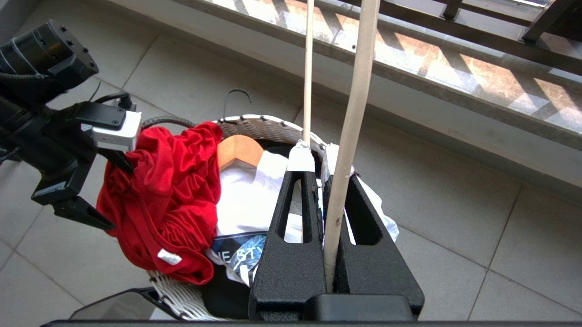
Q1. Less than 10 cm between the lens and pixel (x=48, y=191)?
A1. No.

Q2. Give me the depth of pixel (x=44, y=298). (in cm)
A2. I'd say 83.6 cm.

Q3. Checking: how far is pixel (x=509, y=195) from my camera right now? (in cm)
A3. 69.6 cm from the camera.

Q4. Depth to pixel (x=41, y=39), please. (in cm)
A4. Roughly 26.0 cm from the viewpoint.

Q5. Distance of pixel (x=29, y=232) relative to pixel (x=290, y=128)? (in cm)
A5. It's about 94.1 cm.

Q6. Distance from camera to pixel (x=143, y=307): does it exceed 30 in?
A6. No.

